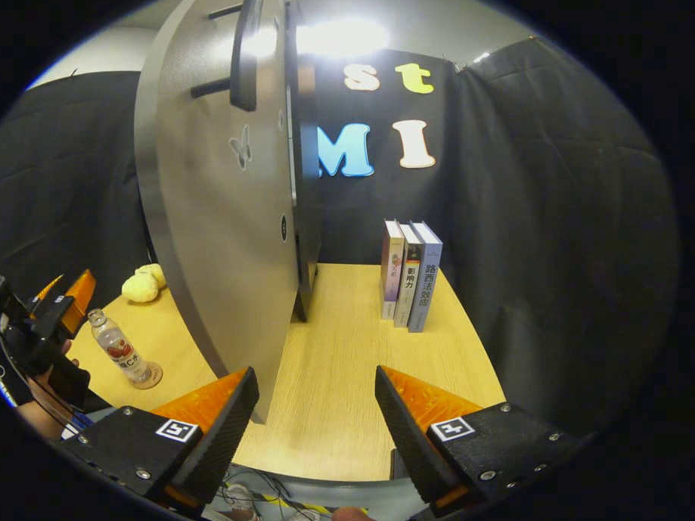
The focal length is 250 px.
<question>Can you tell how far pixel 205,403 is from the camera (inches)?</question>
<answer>It's 3.3 inches away.</answer>
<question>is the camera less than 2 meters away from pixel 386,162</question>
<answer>Yes</answer>
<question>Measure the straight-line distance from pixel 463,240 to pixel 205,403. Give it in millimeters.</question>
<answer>Best guess: 1044 millimeters.</answer>
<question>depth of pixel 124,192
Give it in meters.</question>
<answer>Maybe 0.665 meters.</answer>
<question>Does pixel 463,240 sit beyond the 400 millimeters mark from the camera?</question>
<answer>Yes</answer>
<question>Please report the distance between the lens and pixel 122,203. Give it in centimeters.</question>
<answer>It's roughly 67.1 centimeters from the lens.</answer>
